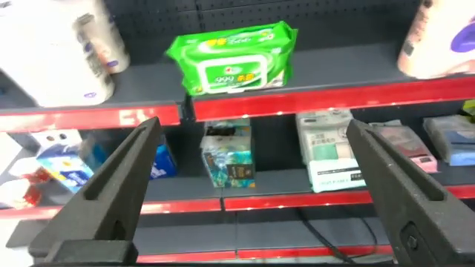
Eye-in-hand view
The teal box at (71, 160) is the target; the vertical direction the green wipes pack at (233, 60) needs to travel in the image is down.
Judged by distance to the camera, the green wipes pack at (233, 60) versus the teal box at (71, 160) is closer.
Taking the green wipes pack at (233, 60) as reference, the teal box at (71, 160) appears on the left side in the photo.
